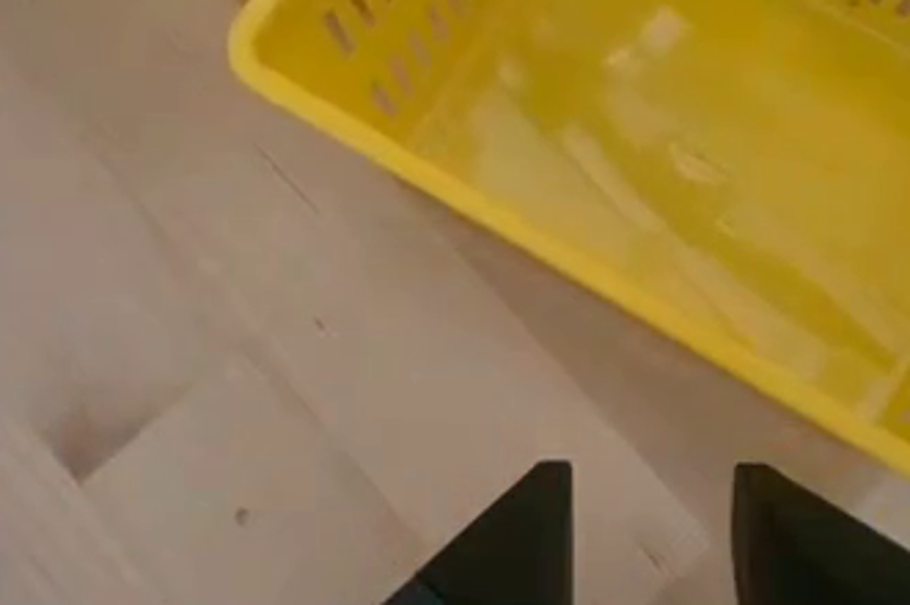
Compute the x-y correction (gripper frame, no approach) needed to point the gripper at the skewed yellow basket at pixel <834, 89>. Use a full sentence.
In the gripper frame, pointing the fingers straight at the skewed yellow basket at pixel <834, 89> calls for a shift of 47 millimetres to the right and 39 millimetres up.

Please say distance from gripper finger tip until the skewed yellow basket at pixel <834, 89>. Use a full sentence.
From the fingertips, the distance to the skewed yellow basket at pixel <834, 89> comes to 130 millimetres.

